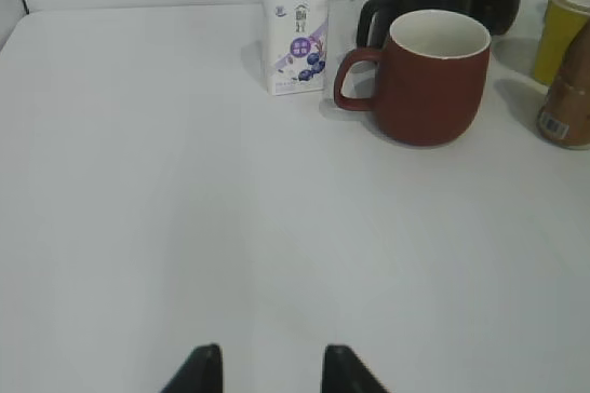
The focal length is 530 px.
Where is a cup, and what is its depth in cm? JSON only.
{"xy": [432, 59], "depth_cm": 38.9}
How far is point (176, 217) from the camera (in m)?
0.40
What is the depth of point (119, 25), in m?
0.62
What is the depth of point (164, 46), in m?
0.58
